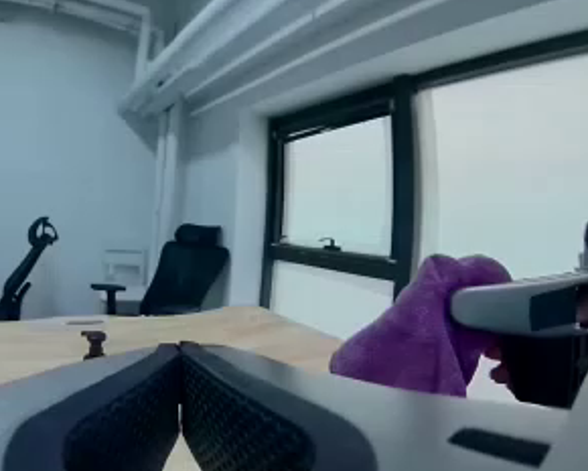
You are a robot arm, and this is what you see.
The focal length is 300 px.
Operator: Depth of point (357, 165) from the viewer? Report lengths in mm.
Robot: Its depth is about 1703mm.
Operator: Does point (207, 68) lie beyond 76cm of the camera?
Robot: yes
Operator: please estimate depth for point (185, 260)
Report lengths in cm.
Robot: It's roughly 190cm from the lens.
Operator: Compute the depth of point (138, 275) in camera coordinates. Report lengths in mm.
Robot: Approximately 2391mm.
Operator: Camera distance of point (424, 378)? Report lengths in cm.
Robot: Approximately 20cm.
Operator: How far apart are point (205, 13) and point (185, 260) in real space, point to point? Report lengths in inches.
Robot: ~57in
